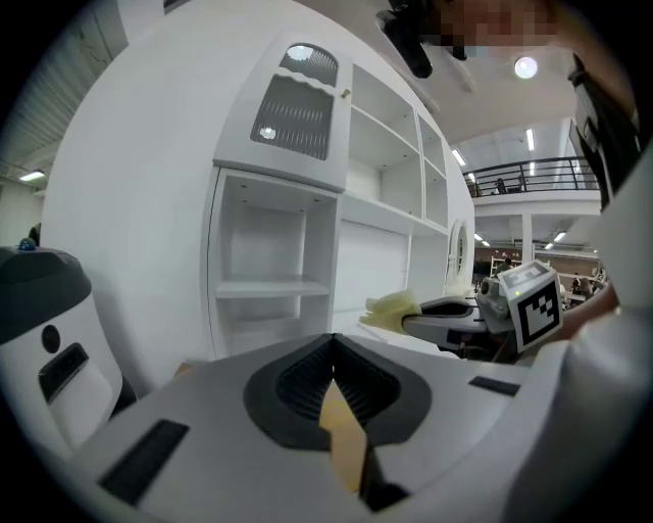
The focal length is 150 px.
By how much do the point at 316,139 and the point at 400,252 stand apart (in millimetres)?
786

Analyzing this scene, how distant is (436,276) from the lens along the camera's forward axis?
764 millimetres

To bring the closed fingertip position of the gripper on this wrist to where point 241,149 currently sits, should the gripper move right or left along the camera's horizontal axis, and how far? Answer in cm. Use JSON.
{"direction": "left", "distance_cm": 18.1}

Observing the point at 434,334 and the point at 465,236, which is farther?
the point at 465,236

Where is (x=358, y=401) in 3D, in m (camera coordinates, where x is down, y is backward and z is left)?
(0.084, -0.071, -0.018)

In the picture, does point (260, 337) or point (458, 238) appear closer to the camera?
point (260, 337)

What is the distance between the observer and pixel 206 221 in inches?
9.53

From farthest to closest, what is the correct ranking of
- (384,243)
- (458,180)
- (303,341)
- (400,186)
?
1. (458,180)
2. (384,243)
3. (400,186)
4. (303,341)

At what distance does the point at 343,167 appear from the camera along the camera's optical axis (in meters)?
0.35

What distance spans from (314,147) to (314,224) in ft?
0.74

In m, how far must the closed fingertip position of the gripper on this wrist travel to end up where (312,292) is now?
0.26

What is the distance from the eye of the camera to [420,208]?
0.56m

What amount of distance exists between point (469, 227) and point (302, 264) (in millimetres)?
2233

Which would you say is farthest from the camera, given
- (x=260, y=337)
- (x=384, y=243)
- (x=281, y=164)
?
(x=384, y=243)

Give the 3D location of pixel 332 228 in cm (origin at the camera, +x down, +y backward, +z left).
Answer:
(-8.2, -38.6, -0.9)

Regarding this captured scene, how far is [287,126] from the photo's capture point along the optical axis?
281 mm

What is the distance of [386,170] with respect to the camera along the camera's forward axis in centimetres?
71.6

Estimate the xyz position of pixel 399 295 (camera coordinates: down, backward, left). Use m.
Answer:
(0.049, -0.199, -0.098)

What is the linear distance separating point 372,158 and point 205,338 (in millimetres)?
893

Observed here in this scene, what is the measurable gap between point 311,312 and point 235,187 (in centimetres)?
41.2

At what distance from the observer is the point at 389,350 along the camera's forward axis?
0.08 metres

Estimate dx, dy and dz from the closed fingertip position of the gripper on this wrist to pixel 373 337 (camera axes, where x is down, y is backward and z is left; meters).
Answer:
(0.284, -0.507, -0.189)

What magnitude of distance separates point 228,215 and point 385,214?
490mm

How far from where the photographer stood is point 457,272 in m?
1.47

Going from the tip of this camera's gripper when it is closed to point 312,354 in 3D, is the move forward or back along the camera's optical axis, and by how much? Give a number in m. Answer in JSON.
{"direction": "back", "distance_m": 0.026}

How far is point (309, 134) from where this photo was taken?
308 mm

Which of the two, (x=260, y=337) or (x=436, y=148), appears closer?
(x=260, y=337)
